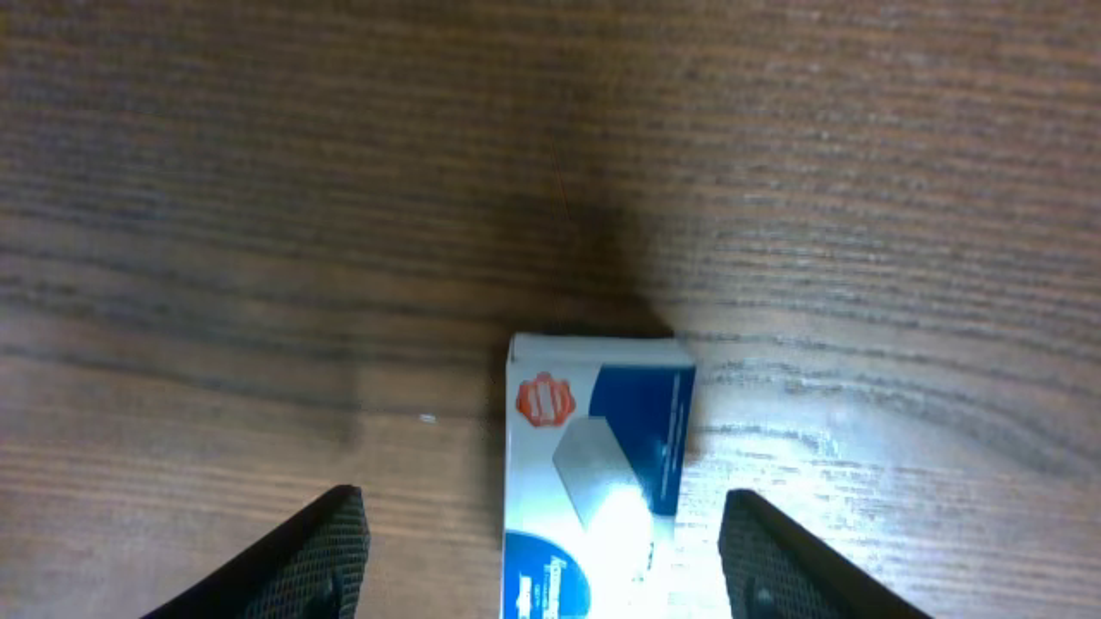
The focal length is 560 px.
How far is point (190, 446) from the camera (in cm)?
11.1
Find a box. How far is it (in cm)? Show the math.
Location: (597, 398)
Edge pixels: (506, 476), (678, 479)
Size in pixels = √((678 - 506)² + (479 - 476)²) = 172 px
Actual size ≈ 2.8 cm
Distance = focal length · actual size / size in pixels = 560 · 2.8 / 172 = 9.1 cm
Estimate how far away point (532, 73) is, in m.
0.091
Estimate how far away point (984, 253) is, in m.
0.096
